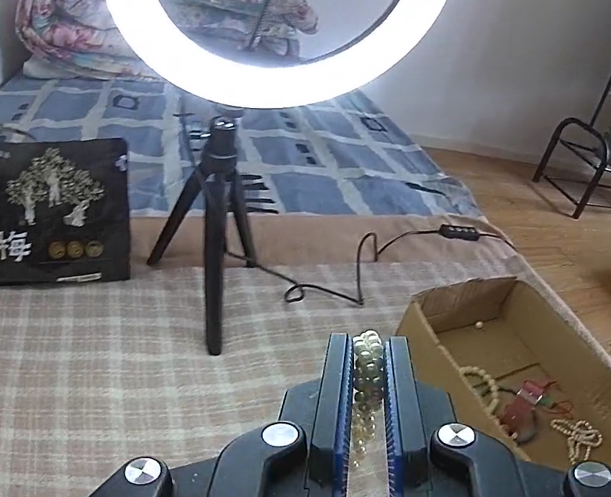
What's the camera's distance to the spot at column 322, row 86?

About 32.8 cm

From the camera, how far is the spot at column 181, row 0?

About 86.6 cm

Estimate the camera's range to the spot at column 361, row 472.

About 31.9 cm

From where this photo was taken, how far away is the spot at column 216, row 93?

About 31.4 cm

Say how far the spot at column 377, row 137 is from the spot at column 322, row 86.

About 68.3 cm

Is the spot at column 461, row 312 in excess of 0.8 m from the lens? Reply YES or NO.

NO

